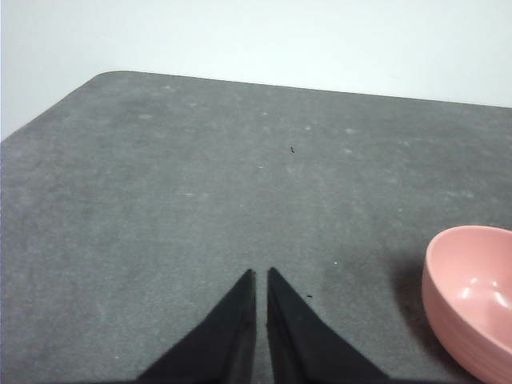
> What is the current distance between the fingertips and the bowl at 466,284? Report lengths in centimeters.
approximately 22.1 cm
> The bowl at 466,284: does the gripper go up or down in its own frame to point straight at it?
down
